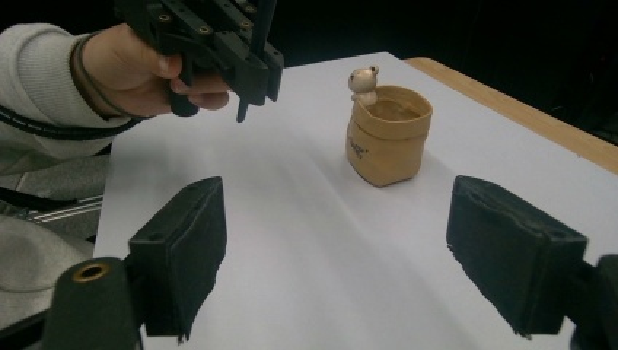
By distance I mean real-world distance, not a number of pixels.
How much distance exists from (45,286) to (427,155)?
0.39 meters

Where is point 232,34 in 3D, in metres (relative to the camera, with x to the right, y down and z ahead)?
(-0.042, -0.077, 0.172)

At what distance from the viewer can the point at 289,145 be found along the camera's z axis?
38.4 cm

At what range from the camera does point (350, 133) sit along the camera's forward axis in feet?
1.08

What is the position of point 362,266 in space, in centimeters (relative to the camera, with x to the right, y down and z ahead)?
(4.2, 7.2, 25.0)

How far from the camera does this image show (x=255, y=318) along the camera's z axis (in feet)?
0.71

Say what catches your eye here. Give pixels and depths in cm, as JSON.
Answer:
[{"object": "cup", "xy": [388, 137], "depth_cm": 28.4}]

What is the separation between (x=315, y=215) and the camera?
0.29m

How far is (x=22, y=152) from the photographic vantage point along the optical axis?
31.3 cm

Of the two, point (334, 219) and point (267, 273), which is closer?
point (267, 273)

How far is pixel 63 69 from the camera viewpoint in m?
0.24

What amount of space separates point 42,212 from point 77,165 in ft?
1.18

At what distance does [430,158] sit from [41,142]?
1.263ft

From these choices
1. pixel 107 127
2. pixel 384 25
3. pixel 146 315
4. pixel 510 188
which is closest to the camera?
pixel 146 315

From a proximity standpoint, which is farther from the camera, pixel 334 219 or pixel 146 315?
pixel 334 219

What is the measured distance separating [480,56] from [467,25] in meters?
0.14

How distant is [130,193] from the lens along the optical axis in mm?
319

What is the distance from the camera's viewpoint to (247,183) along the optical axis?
0.33 metres
